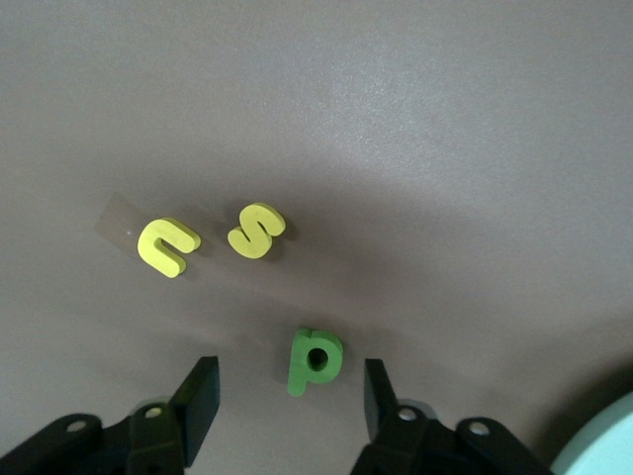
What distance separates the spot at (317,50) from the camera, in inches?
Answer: 6.4 inches from the camera.
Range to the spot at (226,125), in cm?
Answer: Estimated at 17.2 centimeters.
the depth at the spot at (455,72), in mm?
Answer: 160 millimeters or so.
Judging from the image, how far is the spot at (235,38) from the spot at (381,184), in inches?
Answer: Straight line: 3.5 inches.
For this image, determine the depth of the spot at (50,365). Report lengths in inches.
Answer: About 7.9 inches.
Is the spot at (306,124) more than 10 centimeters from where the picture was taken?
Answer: Yep
